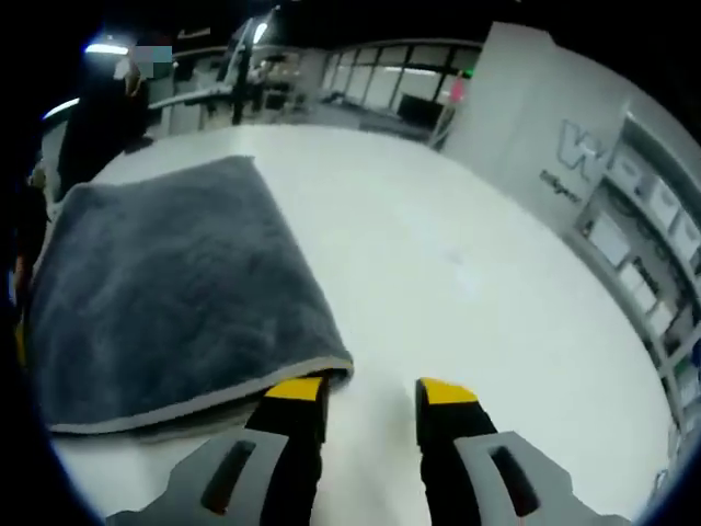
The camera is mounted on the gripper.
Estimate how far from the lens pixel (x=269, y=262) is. 0.152m
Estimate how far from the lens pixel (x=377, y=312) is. 0.169m
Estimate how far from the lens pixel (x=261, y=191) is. 0.226m
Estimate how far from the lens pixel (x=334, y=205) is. 0.271m
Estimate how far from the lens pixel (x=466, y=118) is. 1.992m
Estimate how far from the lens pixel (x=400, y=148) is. 0.681m
